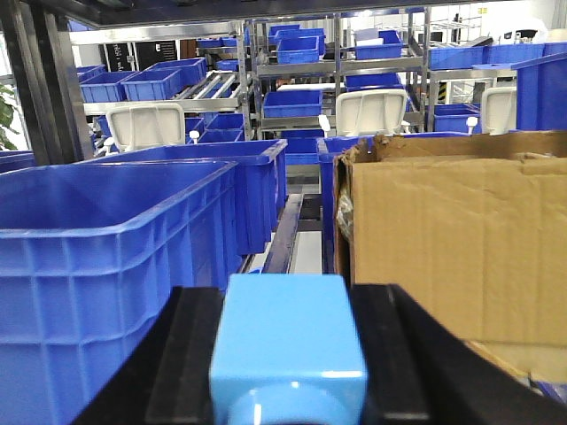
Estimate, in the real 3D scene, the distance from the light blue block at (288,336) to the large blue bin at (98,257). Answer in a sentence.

It comes to 0.245m.

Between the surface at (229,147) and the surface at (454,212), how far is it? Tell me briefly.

Roughly 0.764m in a straight line.

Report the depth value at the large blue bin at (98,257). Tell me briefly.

Looks like 0.298m.

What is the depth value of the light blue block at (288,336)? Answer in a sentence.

Its depth is about 0.087m.

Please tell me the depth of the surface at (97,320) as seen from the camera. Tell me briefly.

About 0.315m.

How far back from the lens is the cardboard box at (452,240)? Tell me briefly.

Roughly 0.374m.

